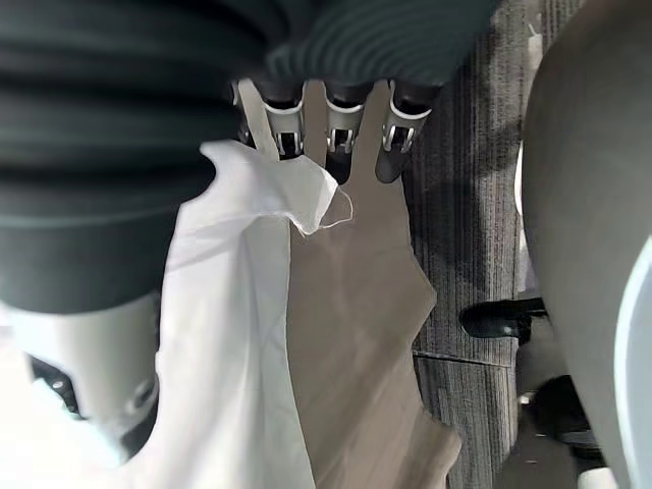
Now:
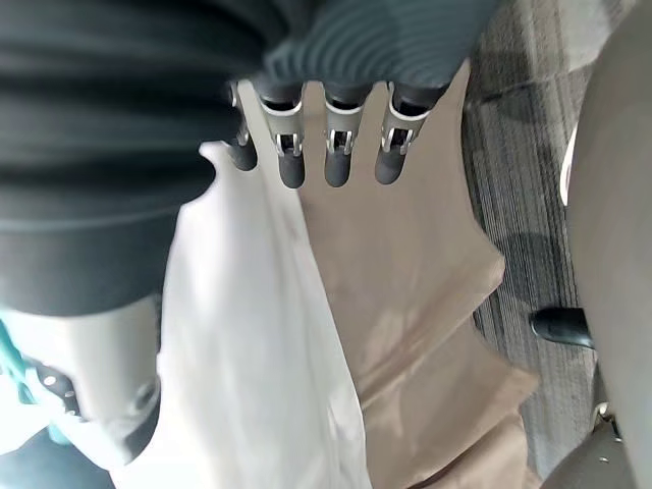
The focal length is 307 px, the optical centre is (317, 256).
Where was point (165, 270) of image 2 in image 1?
on the gripper
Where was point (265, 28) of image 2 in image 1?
on the gripper
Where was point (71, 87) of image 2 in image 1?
on the gripper
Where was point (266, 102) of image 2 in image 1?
on the gripper
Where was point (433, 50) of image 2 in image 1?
on the gripper
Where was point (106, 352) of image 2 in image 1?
on the gripper
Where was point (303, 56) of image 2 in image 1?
on the gripper
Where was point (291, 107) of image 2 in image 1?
on the gripper
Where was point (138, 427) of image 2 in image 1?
on the gripper
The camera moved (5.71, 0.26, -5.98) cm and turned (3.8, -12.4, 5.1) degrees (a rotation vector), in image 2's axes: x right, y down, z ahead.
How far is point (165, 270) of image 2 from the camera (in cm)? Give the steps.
Match in image 1: it moves with the camera, so can't triangulate
Depth ≈ 6.7 cm
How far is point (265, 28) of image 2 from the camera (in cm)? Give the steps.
Match in image 1: it moves with the camera, so can't triangulate
Depth ≈ 5.4 cm
